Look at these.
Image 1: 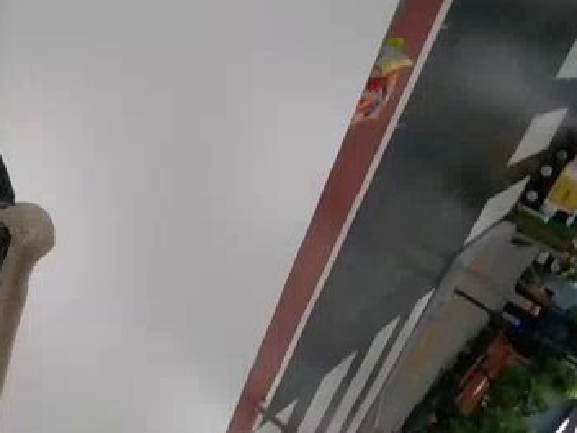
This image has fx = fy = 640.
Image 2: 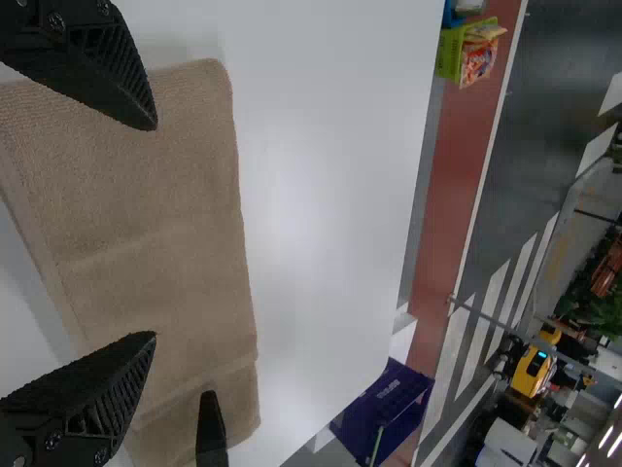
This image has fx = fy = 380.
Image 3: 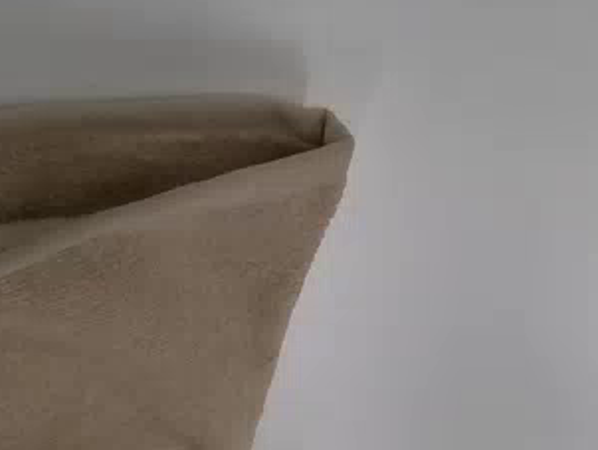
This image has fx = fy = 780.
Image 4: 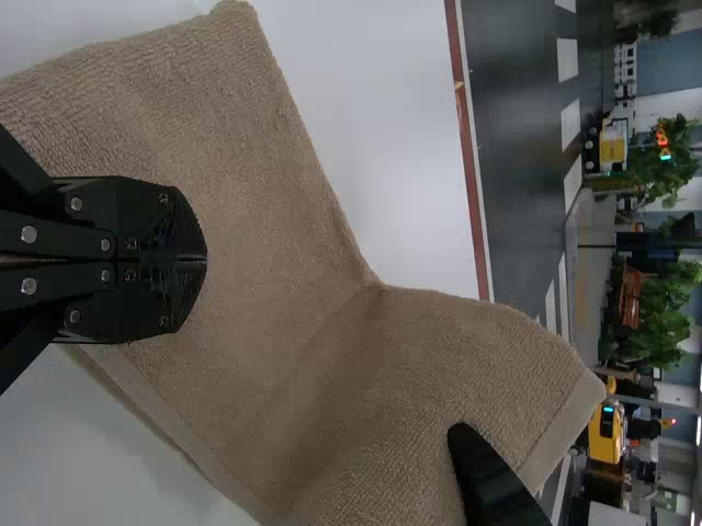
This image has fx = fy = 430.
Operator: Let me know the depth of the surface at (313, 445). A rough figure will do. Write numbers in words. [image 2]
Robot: seven feet
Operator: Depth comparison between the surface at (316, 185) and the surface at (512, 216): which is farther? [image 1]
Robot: the surface at (512, 216)
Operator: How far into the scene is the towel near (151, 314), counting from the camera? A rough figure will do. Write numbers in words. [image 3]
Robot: one foot
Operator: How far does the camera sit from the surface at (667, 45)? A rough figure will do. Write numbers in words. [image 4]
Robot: thirty-eight feet
